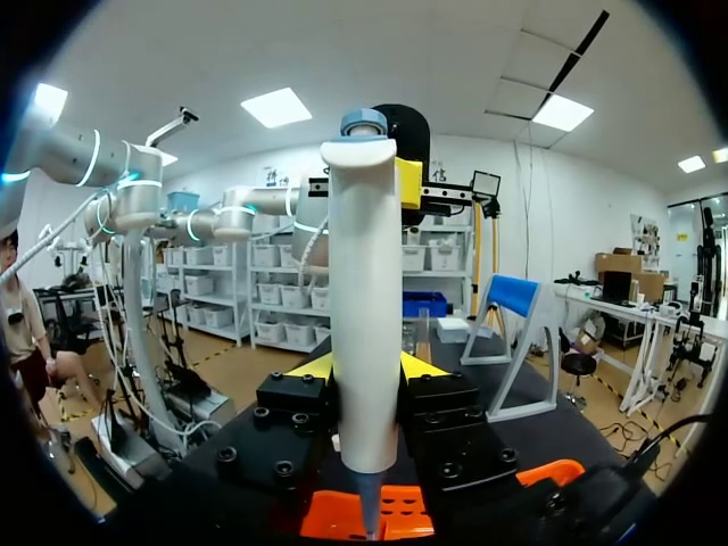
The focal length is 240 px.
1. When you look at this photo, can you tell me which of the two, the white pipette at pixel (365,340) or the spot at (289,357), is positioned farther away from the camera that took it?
The spot at (289,357).
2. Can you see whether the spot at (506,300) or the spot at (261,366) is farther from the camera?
The spot at (261,366).
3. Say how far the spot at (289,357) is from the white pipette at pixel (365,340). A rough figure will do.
259 cm.
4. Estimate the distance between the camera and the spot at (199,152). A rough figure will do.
269 cm.
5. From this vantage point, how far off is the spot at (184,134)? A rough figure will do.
209 cm.
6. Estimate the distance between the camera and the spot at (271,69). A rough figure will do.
140 cm.
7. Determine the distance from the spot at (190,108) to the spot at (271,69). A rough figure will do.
111 cm.
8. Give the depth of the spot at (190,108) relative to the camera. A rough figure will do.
162 cm.
